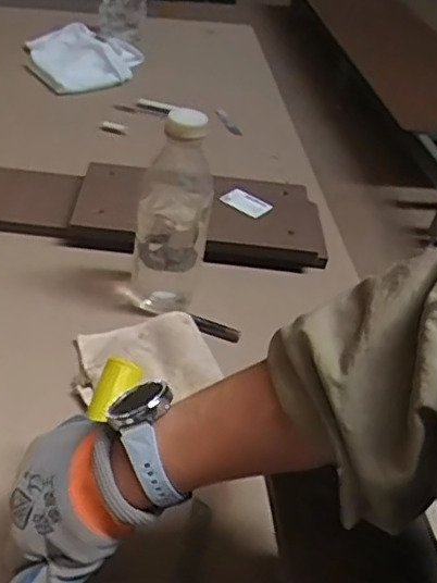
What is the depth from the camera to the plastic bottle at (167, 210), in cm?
66.7
